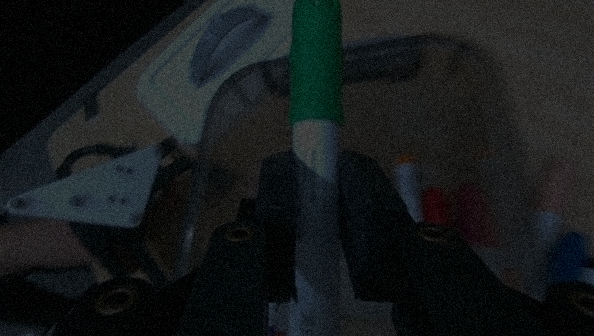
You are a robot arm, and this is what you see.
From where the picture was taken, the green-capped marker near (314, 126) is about 10 cm away.
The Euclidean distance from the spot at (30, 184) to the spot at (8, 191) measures 11 cm.
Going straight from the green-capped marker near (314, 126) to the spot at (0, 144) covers 139 cm.
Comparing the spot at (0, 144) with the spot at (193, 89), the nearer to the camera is the spot at (193, 89).
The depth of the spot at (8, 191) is 123 cm.
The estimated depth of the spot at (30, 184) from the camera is 121 cm.
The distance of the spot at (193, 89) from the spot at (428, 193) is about 29 cm.
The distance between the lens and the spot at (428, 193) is 27 cm.
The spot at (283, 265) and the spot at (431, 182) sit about 23 cm from each other.
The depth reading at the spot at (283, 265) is 8 cm.
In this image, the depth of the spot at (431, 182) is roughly 29 cm.
